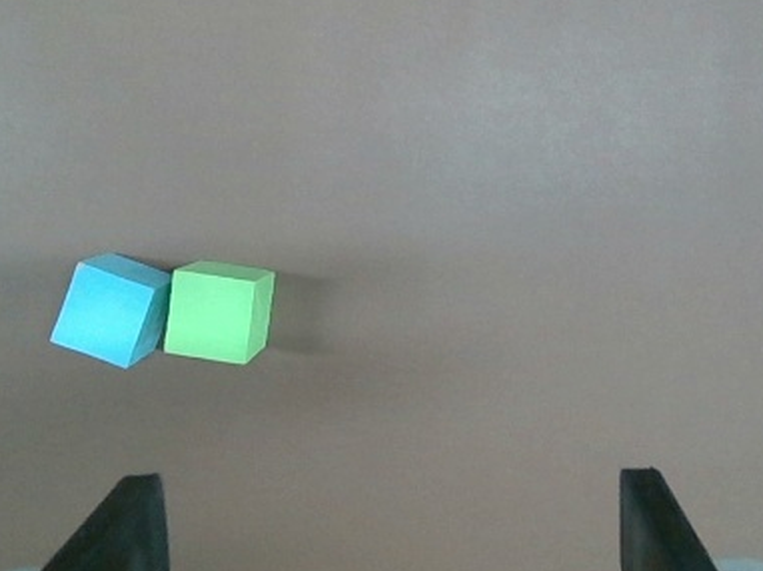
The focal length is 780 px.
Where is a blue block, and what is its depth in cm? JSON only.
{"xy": [114, 308], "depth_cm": 54.4}
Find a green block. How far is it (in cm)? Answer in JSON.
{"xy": [222, 302], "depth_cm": 54.5}
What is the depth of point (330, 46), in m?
0.602
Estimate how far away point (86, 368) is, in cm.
60.6
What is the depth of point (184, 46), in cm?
60.0
